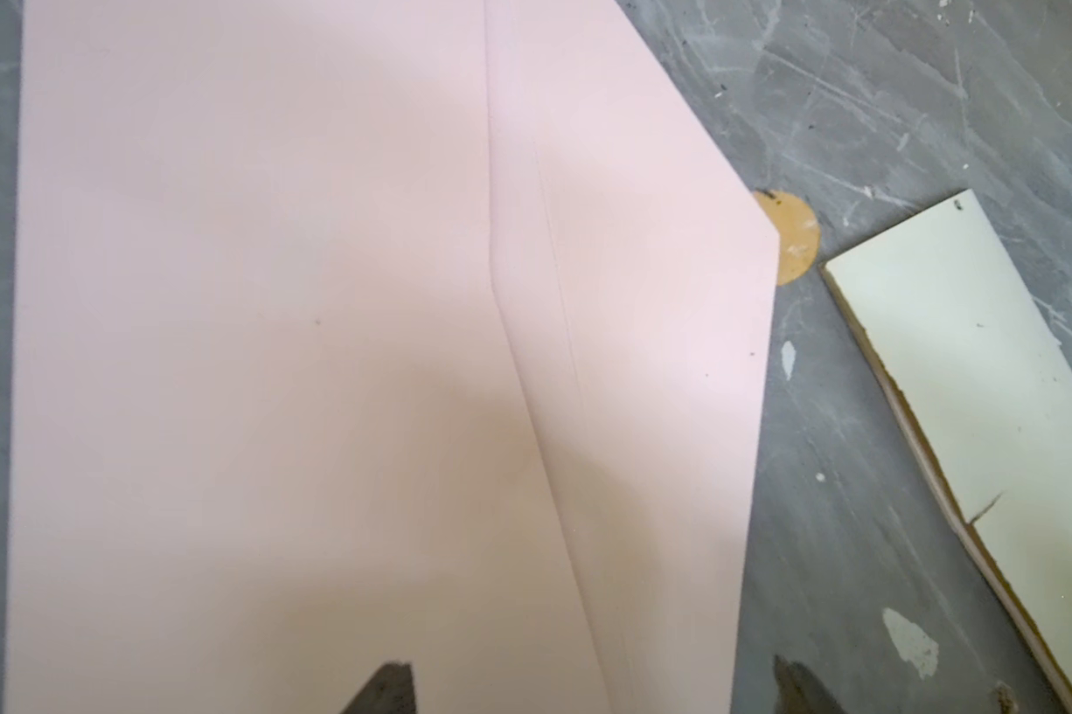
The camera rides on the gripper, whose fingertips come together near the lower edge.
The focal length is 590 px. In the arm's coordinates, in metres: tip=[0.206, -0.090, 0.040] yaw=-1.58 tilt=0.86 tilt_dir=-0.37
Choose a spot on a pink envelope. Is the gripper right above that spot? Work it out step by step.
Pink envelope: at (400, 240)
Going straight down, the gripper lands at: (524, 666)
Gap right in the picture: about -0.033 m
Gap up in the picture: about 0.088 m
Picture right, in the arm's axes = (cos(yaw), sin(yaw)) = (cos(-1.58), sin(-1.58)) = (-0.009, -1.000)
Picture up, in the arm's axes = (-sin(yaw), cos(yaw)) = (1.000, -0.009)
Move = gap right * picture right + gap up * picture up = -0.033 * (-0.009, -1.000) + 0.088 * (1.000, -0.009) = (0.088, 0.032) m
Goal = tip + move = (0.206, -0.090) + (0.088, 0.032) = (0.294, -0.058) m
Distance to move = sqrt(0.088^2 + 0.032^2) = 0.094 m
Lined up (within 0.02 m)? 0.094 >= 0.02, so no
